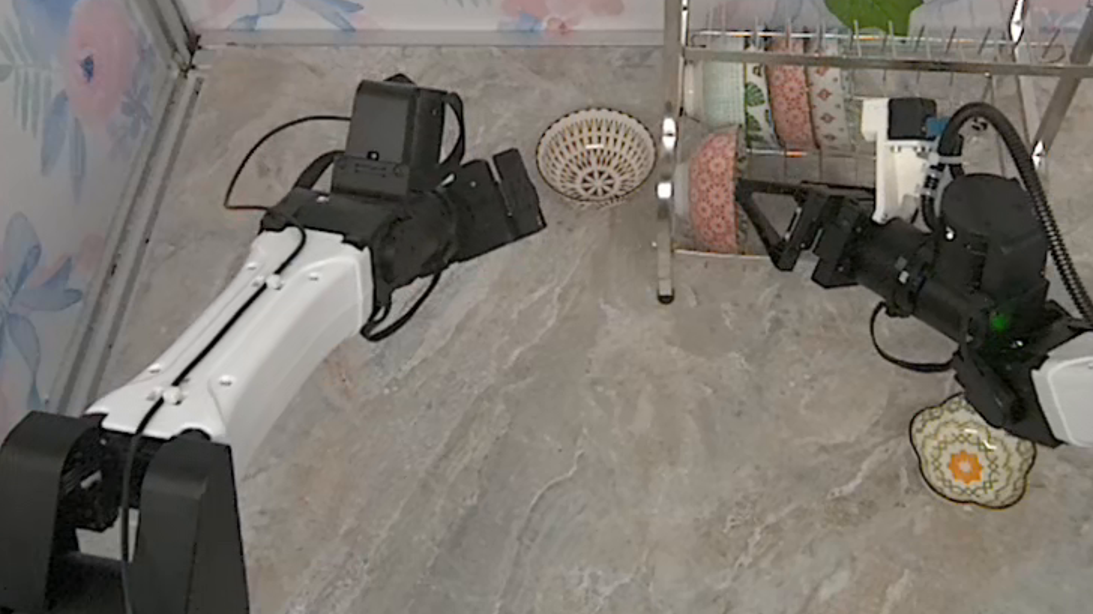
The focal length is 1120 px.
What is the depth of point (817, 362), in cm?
98.9
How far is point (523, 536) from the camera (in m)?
0.888
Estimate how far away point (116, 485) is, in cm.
48.9
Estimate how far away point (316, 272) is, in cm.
59.4
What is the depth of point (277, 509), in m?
0.899
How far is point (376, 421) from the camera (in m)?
0.947
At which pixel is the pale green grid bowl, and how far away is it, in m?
(724, 80), 1.017 m
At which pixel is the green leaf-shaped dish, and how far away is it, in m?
(882, 0), 0.874 m
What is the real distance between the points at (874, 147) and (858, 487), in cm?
29.7
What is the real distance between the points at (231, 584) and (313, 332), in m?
0.144
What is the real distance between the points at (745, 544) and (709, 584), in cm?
4.2
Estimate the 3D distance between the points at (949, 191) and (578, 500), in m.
0.400
